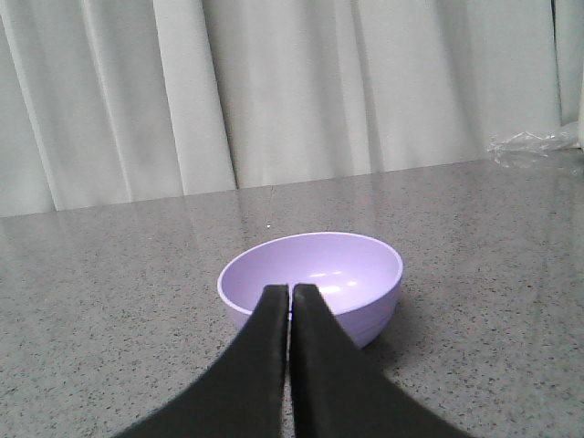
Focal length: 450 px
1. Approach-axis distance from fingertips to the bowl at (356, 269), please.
22.4 centimeters
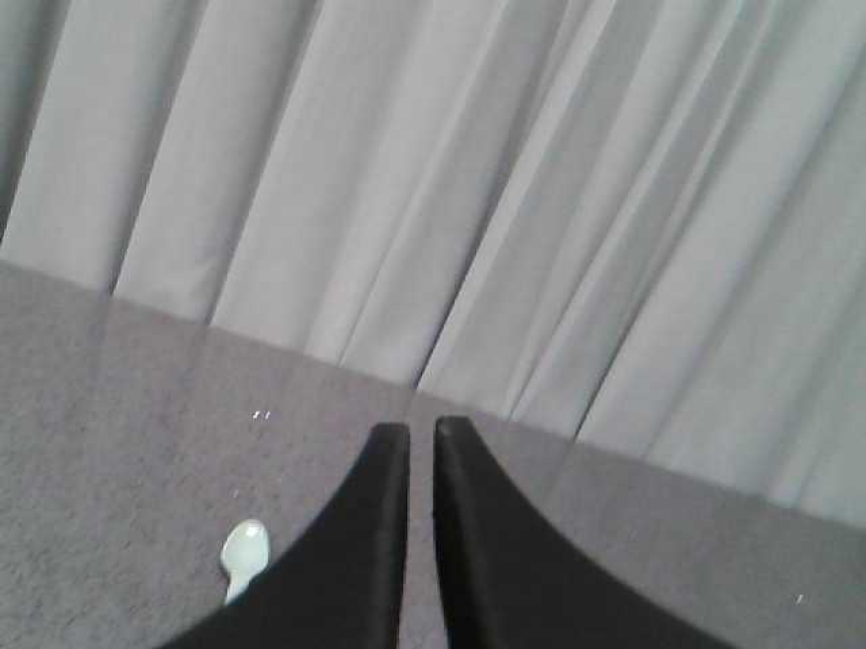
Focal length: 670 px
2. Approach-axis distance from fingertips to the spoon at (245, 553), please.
27.8 centimeters
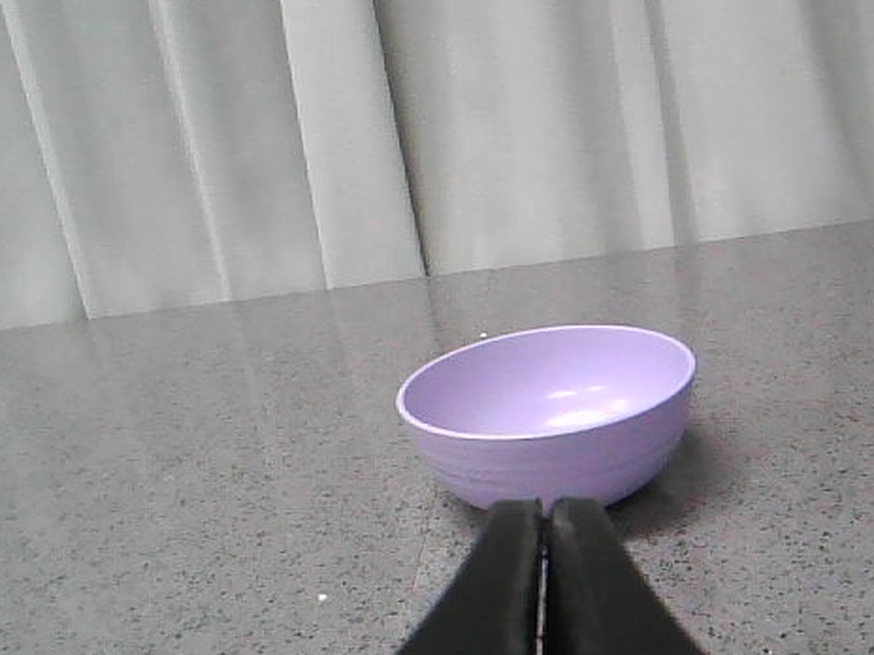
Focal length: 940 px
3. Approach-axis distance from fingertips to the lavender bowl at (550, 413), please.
32.0 centimeters
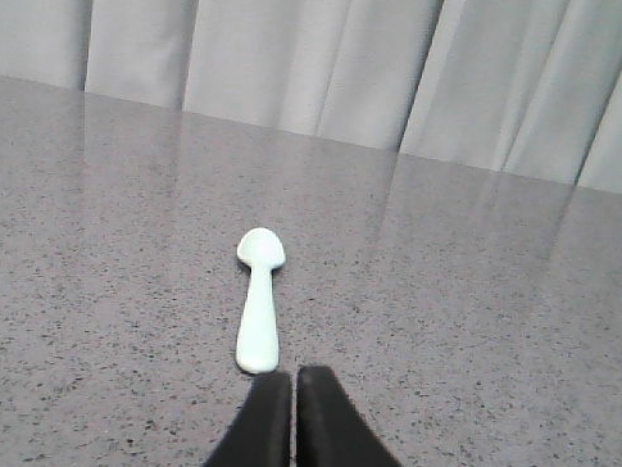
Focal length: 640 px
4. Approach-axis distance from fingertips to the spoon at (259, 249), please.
29.1 centimeters
